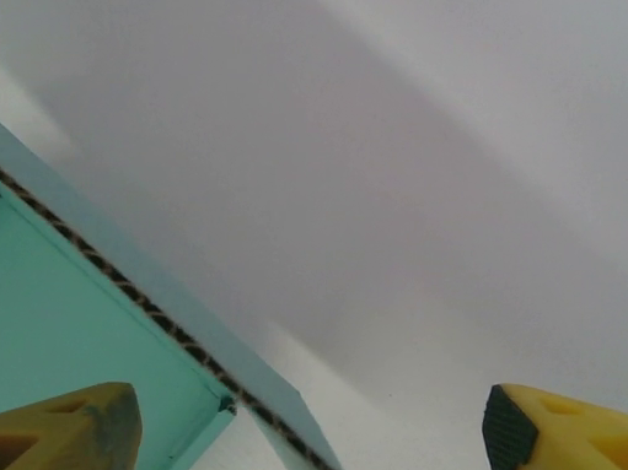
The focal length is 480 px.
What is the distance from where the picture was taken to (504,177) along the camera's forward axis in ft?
0.84

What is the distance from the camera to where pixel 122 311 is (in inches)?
8.60

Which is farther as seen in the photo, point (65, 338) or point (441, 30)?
point (441, 30)

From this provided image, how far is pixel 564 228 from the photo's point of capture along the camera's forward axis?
0.26 meters

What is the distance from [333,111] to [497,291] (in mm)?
125

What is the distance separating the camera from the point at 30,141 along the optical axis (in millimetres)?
226

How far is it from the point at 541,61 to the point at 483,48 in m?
0.04

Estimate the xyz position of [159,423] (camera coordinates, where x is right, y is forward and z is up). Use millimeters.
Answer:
(-69, 212, -84)

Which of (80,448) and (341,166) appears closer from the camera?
(80,448)

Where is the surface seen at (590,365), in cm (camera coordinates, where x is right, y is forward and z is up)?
(14.1, 24.4, -6.6)

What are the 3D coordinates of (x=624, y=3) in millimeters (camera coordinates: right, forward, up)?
(189, 289, 141)

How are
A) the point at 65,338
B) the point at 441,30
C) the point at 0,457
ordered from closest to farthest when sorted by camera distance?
the point at 0,457 < the point at 65,338 < the point at 441,30

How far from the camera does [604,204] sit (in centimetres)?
26.2

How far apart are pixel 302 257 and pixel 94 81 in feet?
0.45

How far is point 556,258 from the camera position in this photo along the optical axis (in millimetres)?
253

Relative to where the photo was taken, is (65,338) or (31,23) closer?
(65,338)

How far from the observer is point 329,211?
0.788 ft

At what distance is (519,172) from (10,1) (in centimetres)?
27.8

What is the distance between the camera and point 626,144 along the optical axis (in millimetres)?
271

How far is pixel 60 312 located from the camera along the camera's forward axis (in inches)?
8.45

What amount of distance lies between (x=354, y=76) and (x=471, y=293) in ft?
0.42

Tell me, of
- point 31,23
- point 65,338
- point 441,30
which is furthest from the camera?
point 441,30

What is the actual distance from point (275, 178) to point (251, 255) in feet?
0.13
